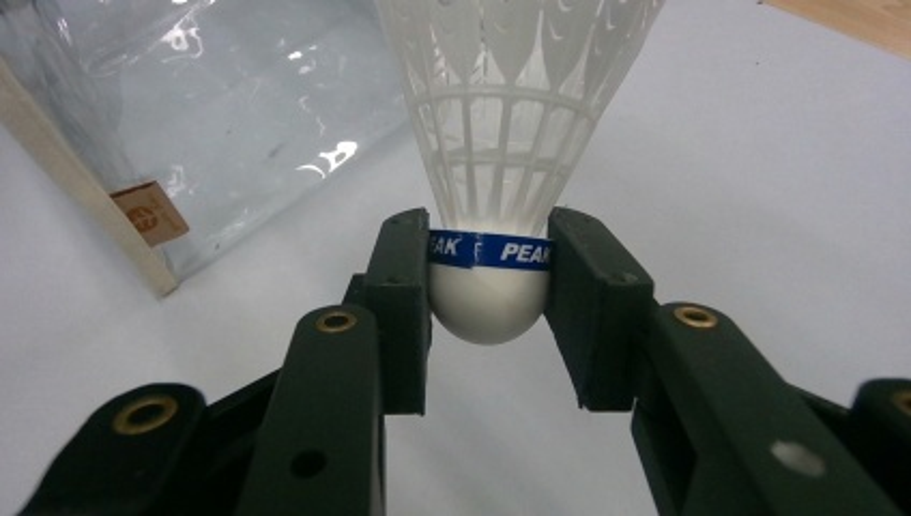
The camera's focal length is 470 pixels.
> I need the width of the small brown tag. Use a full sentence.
From the image, the width of the small brown tag is estimated at 18 mm.
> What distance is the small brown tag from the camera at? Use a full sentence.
The distance from the camera to the small brown tag is 188 mm.
